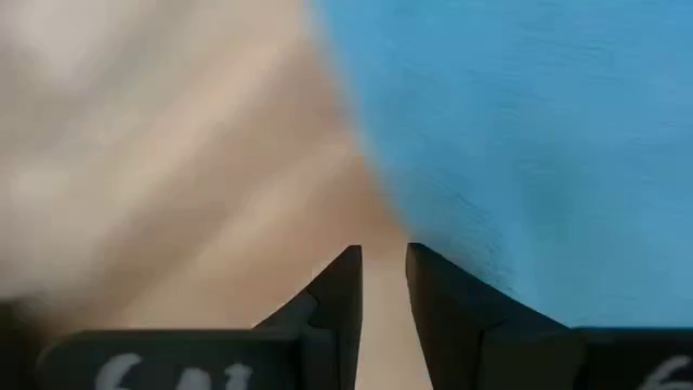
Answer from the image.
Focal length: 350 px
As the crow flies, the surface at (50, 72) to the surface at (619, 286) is 224 millimeters.
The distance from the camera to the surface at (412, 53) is 109 millimeters.
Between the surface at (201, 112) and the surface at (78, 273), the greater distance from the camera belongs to the surface at (78, 273).
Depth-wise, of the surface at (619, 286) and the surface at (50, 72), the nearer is the surface at (619, 286).
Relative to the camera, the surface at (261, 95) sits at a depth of 125 millimeters.
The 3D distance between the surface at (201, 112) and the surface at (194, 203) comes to 35 millimeters.
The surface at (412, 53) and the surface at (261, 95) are 54 millimeters apart.
